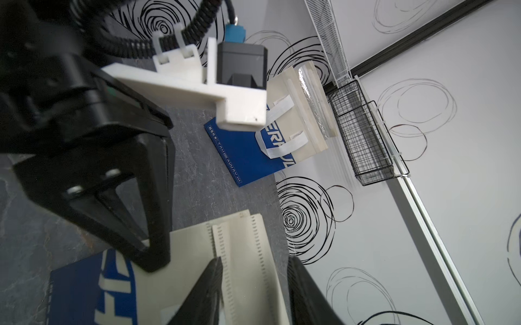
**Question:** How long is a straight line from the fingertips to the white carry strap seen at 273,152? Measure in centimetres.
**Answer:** It measures 36.4 centimetres.

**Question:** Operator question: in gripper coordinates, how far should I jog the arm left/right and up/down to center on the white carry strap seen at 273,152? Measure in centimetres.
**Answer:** The gripper should go 4.2 centimetres right and 9.4 centimetres down.

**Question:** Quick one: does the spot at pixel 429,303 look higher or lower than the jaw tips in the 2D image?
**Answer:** In the 2D image, the spot at pixel 429,303 appears lower than the jaw tips.

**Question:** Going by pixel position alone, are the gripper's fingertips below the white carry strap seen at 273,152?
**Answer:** Yes.

